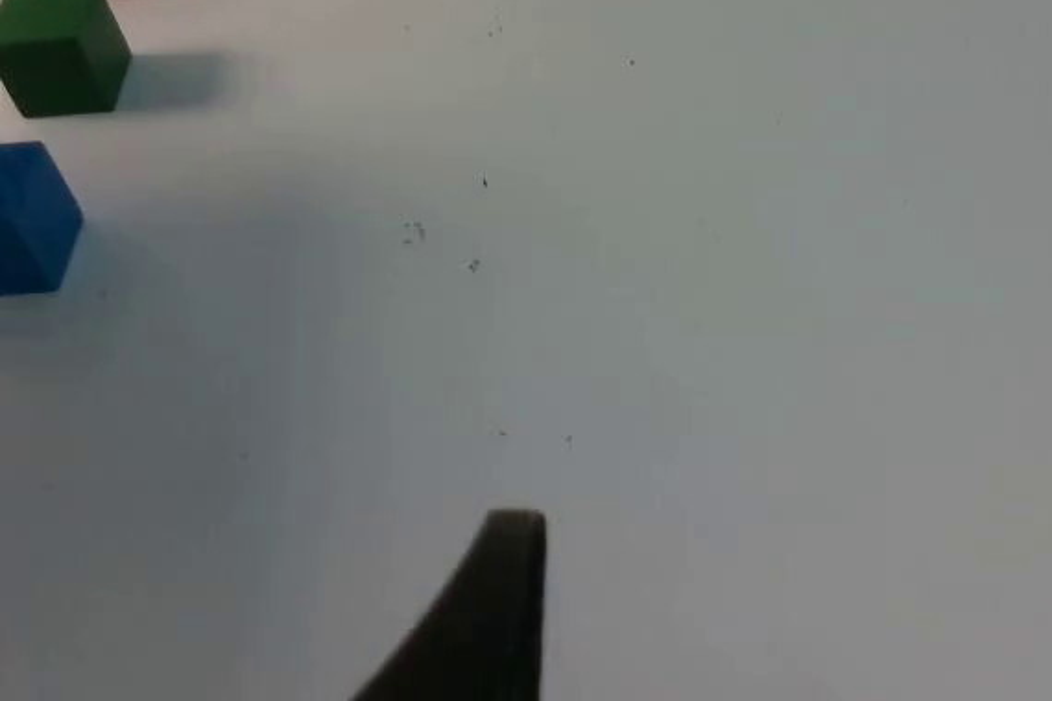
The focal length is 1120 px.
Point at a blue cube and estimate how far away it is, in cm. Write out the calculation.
Position in the image: (39, 207)
Endpoints: (41, 142), (41, 292)
Apparent span = 292 - 142 = 150 px
Real span ≈ 6.8 cm
Distance from the camera = focal length * real span / apparent span = 1120 * 6.8 / 150 = 50.8 cm
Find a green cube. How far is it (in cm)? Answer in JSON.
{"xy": [63, 47], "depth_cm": 56.8}
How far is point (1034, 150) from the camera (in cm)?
54.5
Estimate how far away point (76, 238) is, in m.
0.541
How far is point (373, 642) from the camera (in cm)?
40.2
